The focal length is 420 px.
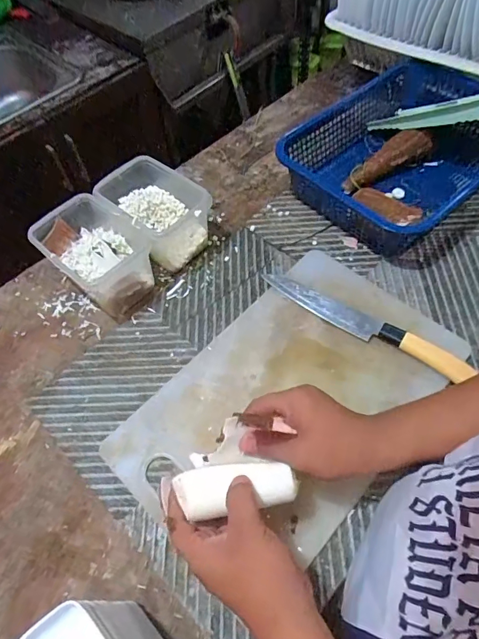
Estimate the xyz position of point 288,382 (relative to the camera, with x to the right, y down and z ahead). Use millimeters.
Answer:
(60, 77, 518)

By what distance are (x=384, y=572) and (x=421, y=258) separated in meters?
0.421

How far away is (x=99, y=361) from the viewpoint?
0.556 m

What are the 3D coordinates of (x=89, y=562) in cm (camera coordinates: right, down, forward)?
(-15.6, 25.3, 44.1)

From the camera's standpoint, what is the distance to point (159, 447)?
1.584ft

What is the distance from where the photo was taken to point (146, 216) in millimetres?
622

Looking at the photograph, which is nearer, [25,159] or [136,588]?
[136,588]

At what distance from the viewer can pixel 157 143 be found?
1273 mm

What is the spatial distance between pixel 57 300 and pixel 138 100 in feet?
2.653

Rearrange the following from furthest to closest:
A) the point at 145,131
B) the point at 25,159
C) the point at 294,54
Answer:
the point at 294,54 > the point at 145,131 > the point at 25,159

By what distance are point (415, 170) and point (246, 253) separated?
315 millimetres

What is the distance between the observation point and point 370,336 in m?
0.530

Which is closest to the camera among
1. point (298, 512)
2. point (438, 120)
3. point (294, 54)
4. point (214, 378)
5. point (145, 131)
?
point (298, 512)

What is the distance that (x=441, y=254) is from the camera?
1.962ft

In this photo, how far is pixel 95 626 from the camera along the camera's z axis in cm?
29.4

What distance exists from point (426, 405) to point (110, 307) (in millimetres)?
422

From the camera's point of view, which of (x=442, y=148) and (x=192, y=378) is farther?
(x=442, y=148)

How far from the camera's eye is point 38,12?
1.176 metres

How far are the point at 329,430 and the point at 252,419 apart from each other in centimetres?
6.9

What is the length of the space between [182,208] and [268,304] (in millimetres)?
198

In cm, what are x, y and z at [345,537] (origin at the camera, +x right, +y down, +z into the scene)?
(10.9, 22.3, 43.4)

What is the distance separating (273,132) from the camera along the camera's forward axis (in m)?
0.785

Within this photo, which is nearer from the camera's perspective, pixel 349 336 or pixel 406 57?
pixel 349 336
